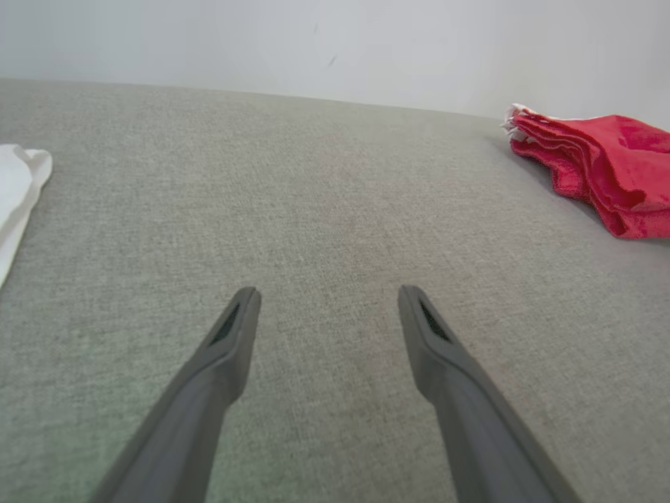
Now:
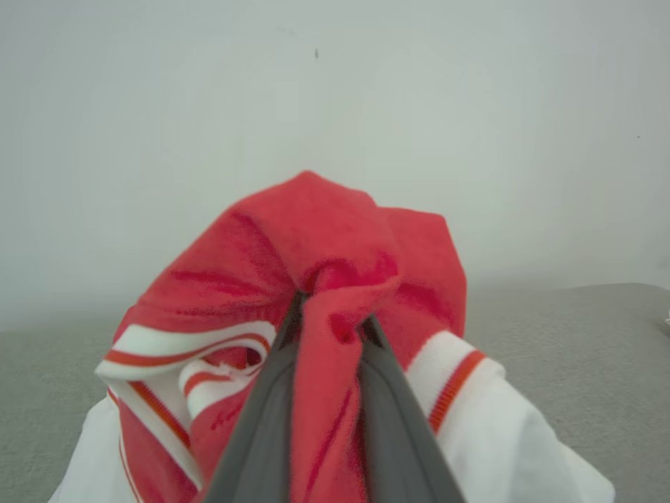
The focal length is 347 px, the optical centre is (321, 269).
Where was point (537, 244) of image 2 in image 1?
[472, 87]
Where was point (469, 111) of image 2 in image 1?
out of view
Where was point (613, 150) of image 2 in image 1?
out of view
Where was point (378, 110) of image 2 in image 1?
out of view
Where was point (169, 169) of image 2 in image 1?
out of view
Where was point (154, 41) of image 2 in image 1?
out of view
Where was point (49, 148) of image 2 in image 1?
out of view
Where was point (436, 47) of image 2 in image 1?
out of view
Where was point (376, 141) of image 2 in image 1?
out of view
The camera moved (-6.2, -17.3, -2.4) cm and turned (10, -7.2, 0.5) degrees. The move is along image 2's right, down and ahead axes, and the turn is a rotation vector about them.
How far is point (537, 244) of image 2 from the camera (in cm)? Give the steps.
Match in image 1: (472, 87)
Lens distortion: small
With the camera's turn undone = (472, 87) rotated by (-10, 7.2, -0.5) degrees = (512, 148)
Parallax in y = 148 - 244 = -96 px
Pixels from centre = 148 - 269 = -121 px
Depth = (focal length × move down - pixels from centre × move ahead) / parallax = (347 × (-17.3) - (-121) × (-2.4)) / (-96) = (-6003.1 - 290.4) / (-96) = -6293.5 / (-96) = 65.6 cm
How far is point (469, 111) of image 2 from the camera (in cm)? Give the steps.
Match in image 1: out of view, so can't triangulate
Estimated depth ≈ 47.1 cm
